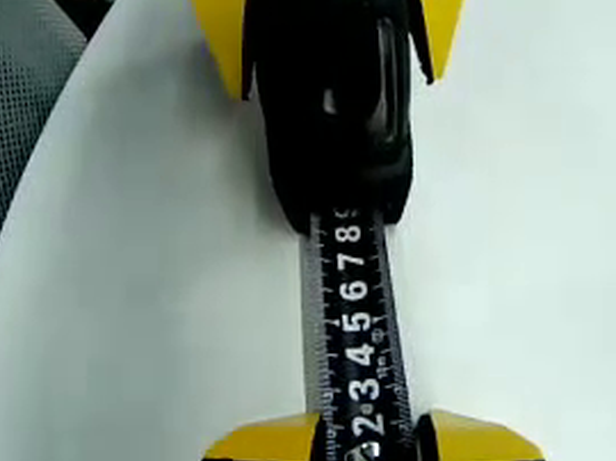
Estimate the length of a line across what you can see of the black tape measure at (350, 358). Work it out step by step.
True span ≈ 2.1 cm
Endpoints: (319, 361), (399, 354)
Span in pixels = √((399 − 319)² + (361 − 354)²) = 80 px
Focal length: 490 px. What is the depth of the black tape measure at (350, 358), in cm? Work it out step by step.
Distance = focal length × true span / span in pixels = 490 × 2.1 / 80 = 12.9 cm
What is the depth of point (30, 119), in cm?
21.9
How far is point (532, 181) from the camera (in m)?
0.179
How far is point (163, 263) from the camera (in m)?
0.159
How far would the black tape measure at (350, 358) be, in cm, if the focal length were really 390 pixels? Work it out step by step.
Distance = focal length × true span / span in pixels = 390 × 2.1 / 80 = 10.2 cm
